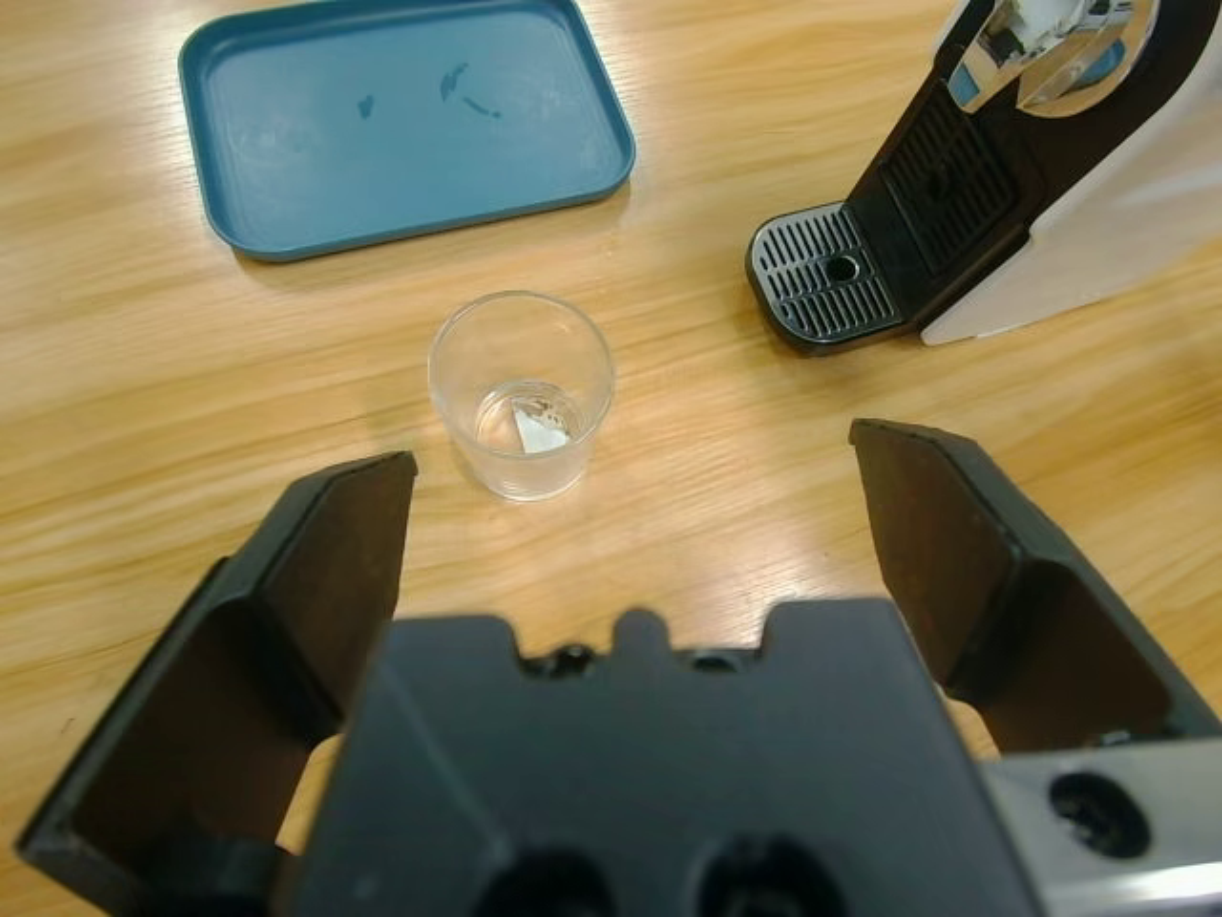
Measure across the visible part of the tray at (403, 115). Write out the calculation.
Physical size ≈ 24.3 cm
Edge pixels: (194, 151), (606, 71)
Size in the image = √((606 − 194)² + (151 − 71)²) = 420 px
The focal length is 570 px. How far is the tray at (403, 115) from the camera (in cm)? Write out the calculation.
Distance from the camera = focal length × physical size ÷ size in the image = 570 × 24.3 ÷ 420 = 33.0 cm
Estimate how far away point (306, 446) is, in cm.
28.3
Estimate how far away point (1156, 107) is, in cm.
18.2
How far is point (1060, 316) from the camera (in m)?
0.374
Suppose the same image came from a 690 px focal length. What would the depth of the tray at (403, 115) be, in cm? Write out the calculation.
Distance from the camera = focal length × physical size ÷ size in the image = 690 × 24.3 ÷ 420 = 39.9 cm
